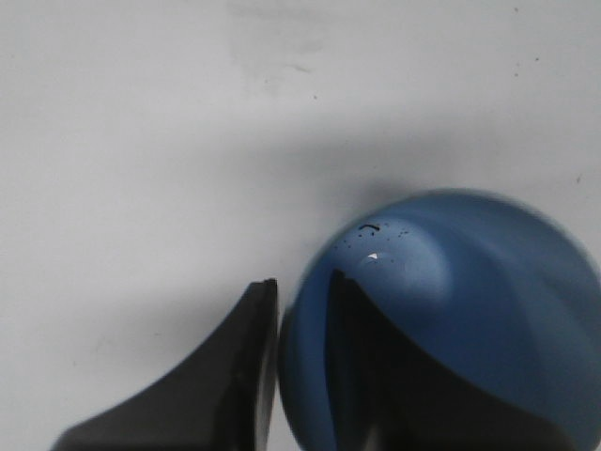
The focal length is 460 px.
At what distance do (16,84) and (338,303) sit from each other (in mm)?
155

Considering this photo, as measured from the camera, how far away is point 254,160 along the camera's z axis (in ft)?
0.595

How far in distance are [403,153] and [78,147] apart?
127 millimetres

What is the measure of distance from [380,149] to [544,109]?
6.6cm

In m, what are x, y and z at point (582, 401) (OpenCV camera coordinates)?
(0.086, 0.060, 0.142)

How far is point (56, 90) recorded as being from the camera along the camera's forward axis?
0.589 ft

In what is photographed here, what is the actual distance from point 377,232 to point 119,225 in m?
0.101

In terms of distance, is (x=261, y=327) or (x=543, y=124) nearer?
(x=261, y=327)

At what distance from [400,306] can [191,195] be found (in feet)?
0.305

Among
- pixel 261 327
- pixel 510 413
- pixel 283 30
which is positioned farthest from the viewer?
pixel 283 30

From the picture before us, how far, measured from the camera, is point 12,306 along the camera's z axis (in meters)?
0.182

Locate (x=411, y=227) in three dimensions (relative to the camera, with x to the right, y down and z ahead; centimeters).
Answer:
(4.3, 0.9, 18.0)

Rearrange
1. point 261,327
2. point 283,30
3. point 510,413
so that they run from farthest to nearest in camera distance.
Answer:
point 283,30 > point 261,327 > point 510,413

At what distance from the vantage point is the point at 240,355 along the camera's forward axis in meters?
0.081

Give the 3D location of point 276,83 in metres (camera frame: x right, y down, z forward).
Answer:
(-0.010, -0.048, 0.180)

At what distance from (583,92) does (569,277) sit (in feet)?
0.239

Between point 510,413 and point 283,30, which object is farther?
point 283,30

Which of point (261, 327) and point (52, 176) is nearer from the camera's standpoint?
point (261, 327)

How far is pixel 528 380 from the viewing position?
0.499ft

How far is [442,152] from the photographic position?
18.2 centimetres

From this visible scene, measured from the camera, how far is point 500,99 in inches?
7.15

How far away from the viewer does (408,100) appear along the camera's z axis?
0.595ft

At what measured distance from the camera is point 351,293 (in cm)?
11.2
